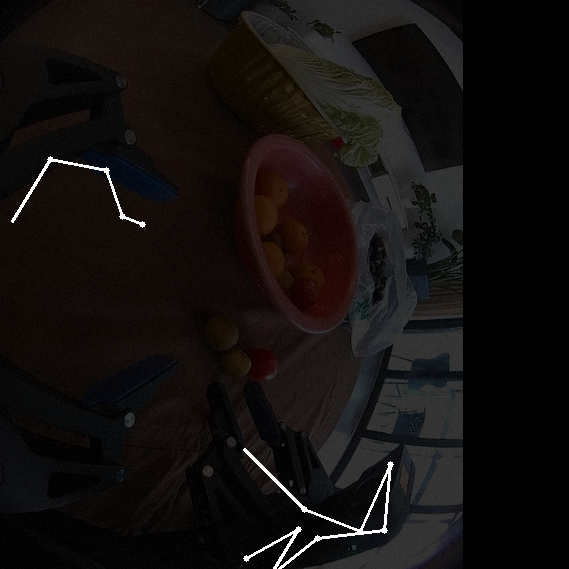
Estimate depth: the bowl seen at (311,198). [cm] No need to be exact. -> 25 cm
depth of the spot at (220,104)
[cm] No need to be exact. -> 21 cm
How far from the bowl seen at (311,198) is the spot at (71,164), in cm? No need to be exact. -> 26 cm
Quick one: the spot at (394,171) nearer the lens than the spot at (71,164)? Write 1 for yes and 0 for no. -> 0
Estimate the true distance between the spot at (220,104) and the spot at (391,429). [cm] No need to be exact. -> 258 cm
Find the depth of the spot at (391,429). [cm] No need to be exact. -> 135 cm
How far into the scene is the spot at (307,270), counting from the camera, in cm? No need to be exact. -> 23 cm
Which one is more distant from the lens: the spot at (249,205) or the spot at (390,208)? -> the spot at (390,208)
